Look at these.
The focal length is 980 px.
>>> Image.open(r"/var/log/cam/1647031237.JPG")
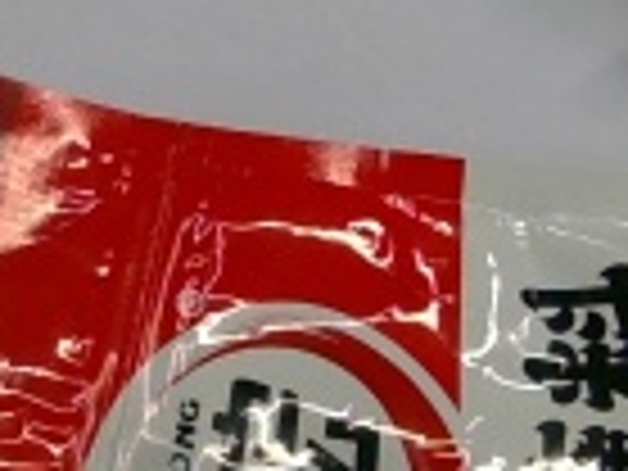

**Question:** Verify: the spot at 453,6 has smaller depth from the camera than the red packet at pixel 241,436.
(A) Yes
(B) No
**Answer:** B

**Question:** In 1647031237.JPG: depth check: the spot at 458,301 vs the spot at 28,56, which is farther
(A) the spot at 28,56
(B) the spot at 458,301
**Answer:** A

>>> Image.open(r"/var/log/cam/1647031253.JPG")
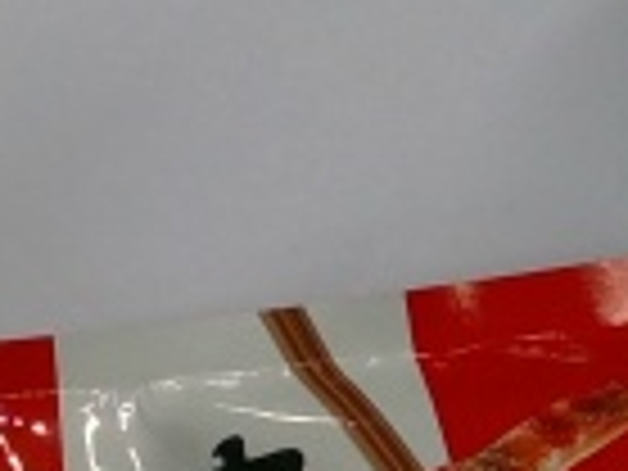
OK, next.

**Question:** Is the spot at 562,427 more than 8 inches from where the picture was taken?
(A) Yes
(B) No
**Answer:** B

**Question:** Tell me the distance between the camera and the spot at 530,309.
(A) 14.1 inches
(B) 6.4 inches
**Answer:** B

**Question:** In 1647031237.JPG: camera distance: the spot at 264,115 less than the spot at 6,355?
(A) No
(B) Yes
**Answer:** A

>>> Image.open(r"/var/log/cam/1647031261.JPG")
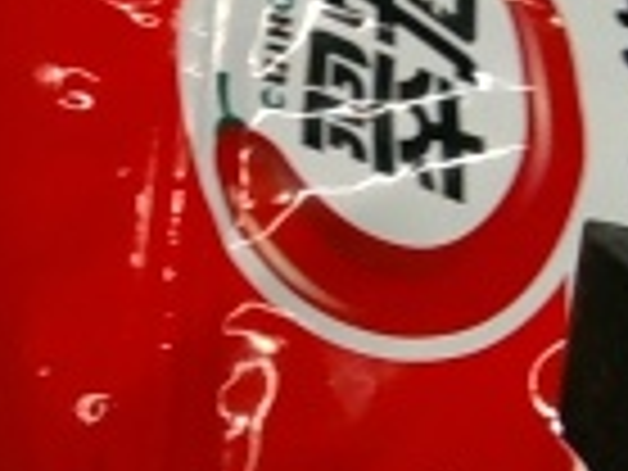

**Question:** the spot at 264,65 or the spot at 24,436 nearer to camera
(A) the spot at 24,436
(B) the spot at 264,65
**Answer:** A

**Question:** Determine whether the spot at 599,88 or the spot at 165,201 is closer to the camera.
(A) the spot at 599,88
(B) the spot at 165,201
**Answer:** B

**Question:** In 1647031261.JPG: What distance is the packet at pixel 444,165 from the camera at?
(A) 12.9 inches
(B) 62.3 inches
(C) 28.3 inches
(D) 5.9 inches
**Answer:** D

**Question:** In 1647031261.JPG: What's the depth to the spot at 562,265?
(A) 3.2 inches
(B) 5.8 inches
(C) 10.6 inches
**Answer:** B

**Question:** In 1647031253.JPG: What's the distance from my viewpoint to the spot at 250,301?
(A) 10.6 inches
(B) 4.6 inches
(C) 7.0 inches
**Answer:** C

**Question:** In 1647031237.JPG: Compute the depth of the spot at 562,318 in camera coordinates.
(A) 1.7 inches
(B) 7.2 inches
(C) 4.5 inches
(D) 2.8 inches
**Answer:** B

